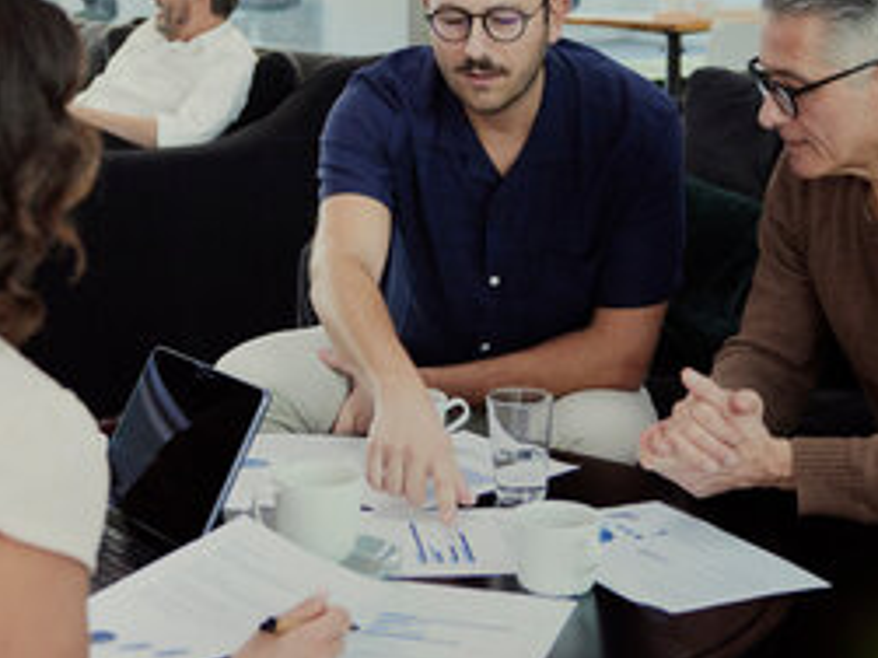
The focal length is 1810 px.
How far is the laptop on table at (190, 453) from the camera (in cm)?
200.4
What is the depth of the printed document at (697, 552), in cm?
191.9
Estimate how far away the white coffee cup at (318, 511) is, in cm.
188.3
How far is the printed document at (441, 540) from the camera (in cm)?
197.2
